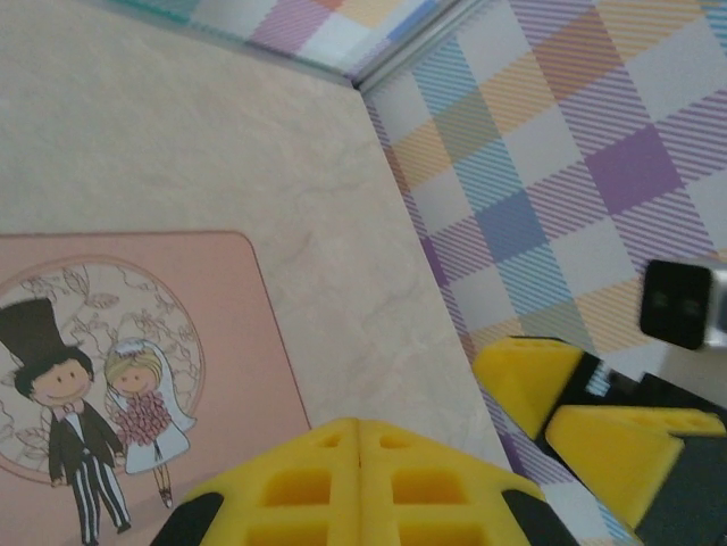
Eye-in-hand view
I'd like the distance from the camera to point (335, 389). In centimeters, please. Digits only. 46.7
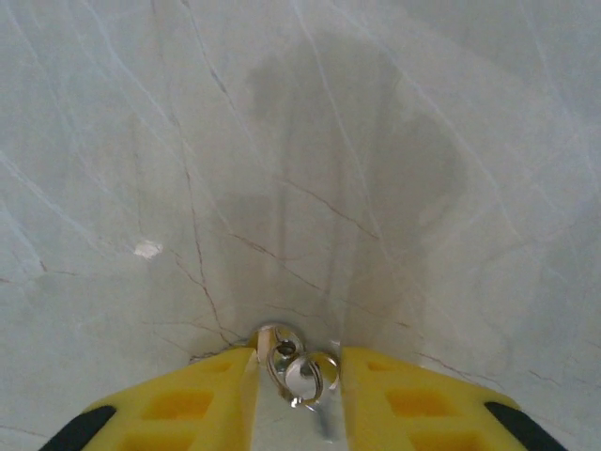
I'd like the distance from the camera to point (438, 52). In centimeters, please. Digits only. 6.9
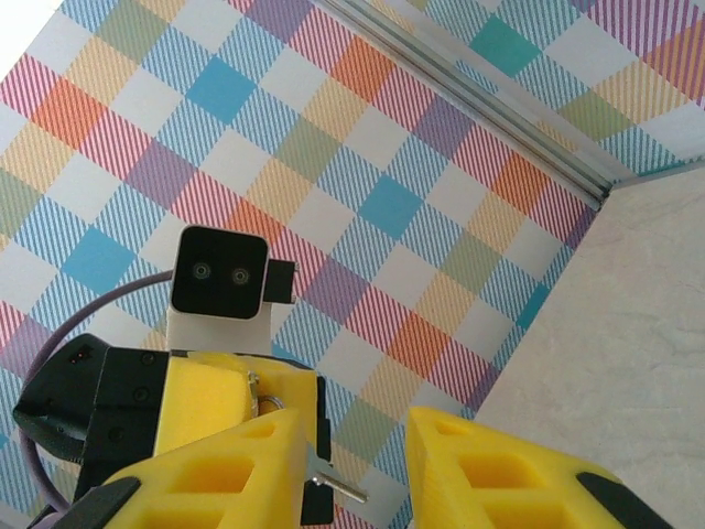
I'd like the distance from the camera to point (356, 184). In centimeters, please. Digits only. 75.2
